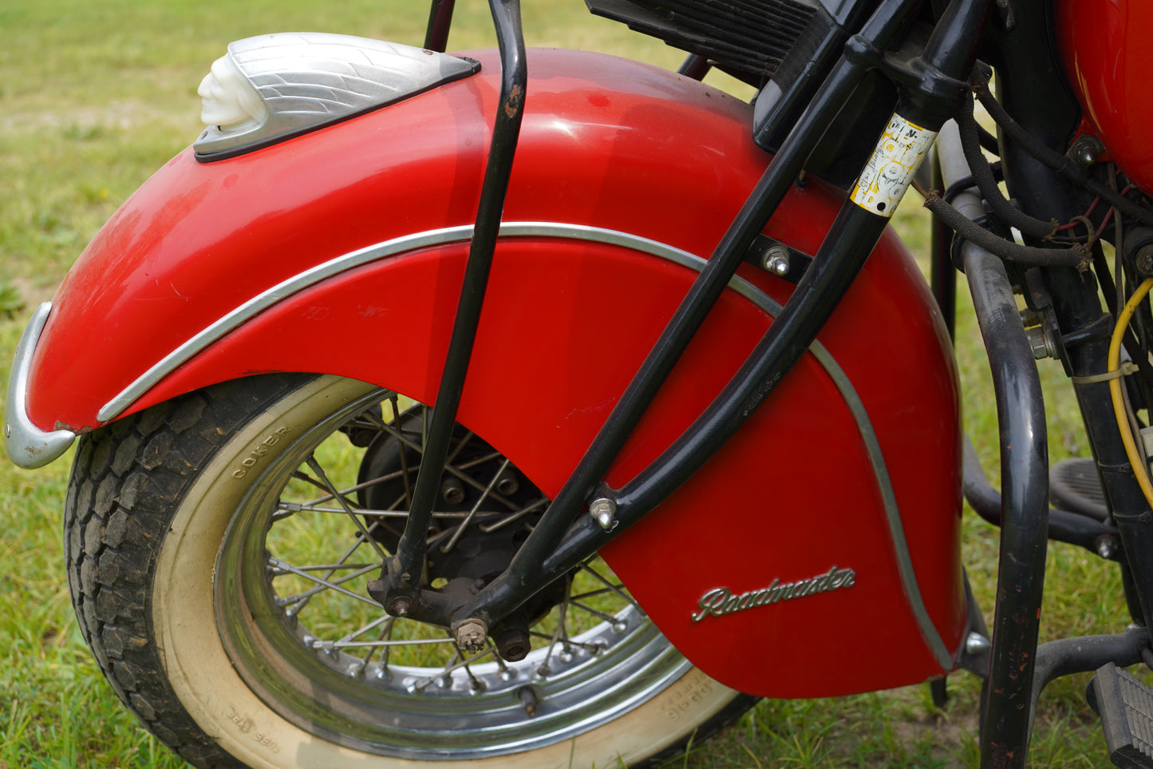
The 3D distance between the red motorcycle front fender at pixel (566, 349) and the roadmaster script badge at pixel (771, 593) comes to 288 millimeters.
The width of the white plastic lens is 49 millimeters.
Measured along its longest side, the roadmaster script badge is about 147 millimeters.
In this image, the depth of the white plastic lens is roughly 1086 millimeters.
